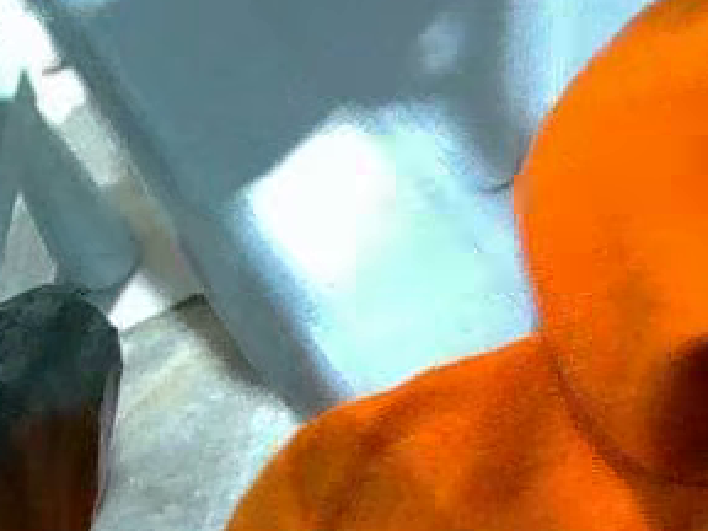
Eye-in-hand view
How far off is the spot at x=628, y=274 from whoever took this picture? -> 9.7 cm.
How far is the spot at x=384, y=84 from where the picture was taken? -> 19.0 cm.
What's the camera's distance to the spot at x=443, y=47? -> 19.6 cm.
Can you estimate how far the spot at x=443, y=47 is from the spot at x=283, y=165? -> 4.3 cm.
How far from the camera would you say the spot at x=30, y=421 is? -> 7.7 cm.
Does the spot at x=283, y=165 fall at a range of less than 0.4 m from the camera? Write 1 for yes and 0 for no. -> 1
